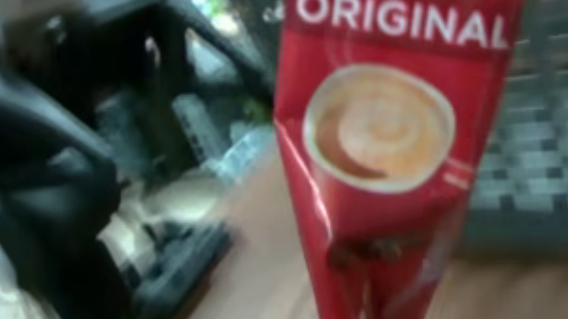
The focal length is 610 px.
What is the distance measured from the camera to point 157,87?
1.189 feet

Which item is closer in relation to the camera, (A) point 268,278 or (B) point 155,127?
(B) point 155,127

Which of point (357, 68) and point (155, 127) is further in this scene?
point (155, 127)

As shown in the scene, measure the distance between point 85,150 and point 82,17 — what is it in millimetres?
89

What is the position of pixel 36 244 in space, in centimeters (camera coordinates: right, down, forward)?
(-14.8, 5.1, 39.1)

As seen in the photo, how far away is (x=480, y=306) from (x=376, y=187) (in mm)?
346

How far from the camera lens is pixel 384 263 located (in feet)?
0.271

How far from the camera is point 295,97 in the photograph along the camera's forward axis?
7.9 cm

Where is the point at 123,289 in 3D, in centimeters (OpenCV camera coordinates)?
(-11.4, 9.4, 46.1)

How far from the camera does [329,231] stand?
0.271 feet

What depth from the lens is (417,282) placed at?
0.084m

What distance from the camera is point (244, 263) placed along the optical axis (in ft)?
1.793

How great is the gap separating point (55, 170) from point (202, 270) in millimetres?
265

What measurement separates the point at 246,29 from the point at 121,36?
0.101 metres

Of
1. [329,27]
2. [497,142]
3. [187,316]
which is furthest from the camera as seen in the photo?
[187,316]

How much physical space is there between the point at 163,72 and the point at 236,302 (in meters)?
0.215

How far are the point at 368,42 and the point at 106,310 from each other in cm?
41.3

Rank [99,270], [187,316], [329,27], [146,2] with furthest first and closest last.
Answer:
[187,316] > [99,270] > [146,2] > [329,27]

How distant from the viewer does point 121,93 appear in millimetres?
361

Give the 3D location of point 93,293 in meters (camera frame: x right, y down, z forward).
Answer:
(-0.128, 0.091, 0.437)

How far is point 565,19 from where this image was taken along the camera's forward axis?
0.312m

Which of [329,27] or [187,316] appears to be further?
[187,316]

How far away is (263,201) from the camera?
25.10 inches
